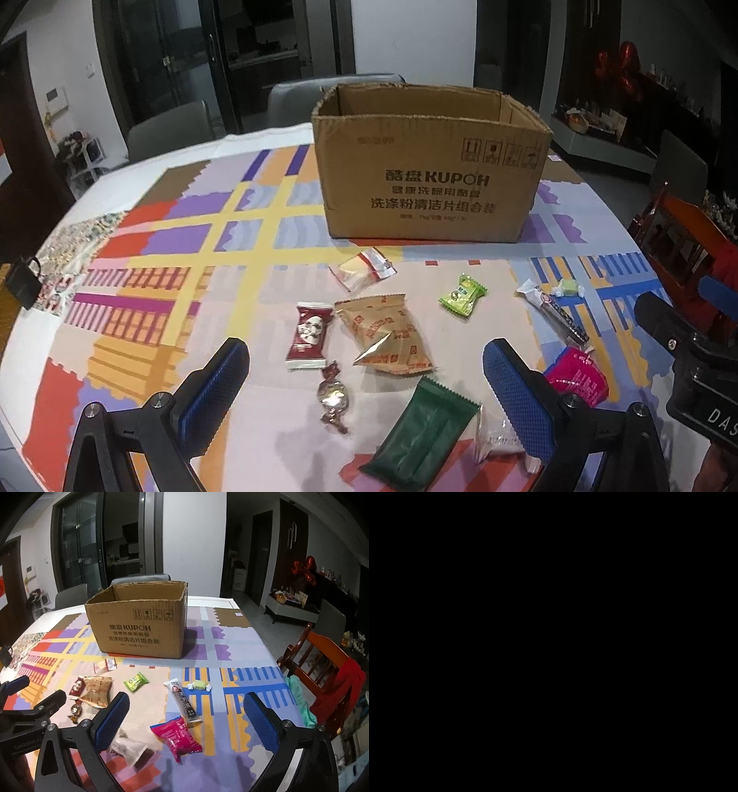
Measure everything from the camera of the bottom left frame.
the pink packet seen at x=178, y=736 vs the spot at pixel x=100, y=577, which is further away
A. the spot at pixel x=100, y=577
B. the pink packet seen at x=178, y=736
A.
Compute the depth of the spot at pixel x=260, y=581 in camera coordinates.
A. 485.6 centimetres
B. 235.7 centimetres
B.
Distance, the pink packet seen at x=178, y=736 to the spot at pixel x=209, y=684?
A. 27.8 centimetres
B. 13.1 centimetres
B.
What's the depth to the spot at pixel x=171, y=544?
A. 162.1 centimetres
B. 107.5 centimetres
B.
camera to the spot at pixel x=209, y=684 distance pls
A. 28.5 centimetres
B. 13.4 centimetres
A.
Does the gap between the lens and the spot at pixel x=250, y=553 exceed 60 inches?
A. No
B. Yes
B.
